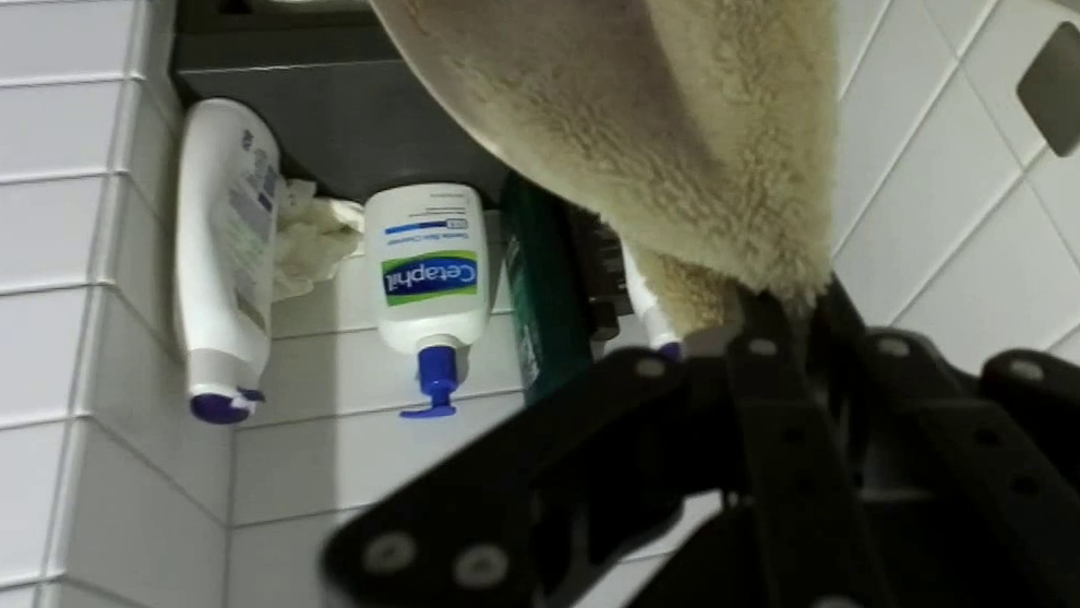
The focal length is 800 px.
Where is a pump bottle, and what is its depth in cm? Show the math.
Location: (431, 266)
Opposite edges: (419, 183), (444, 411)
Apparent size = √((444 − 419)² + (411 − 183)²) = 229 px
True size ≈ 19.9 cm
Depth = focal length × true size ÷ apparent size = 800 × 19.9 ÷ 229 = 69.5 cm
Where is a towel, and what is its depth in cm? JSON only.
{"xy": [750, 90], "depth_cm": 13.4}
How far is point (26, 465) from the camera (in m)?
0.37
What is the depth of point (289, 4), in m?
0.62
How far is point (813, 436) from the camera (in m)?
0.10
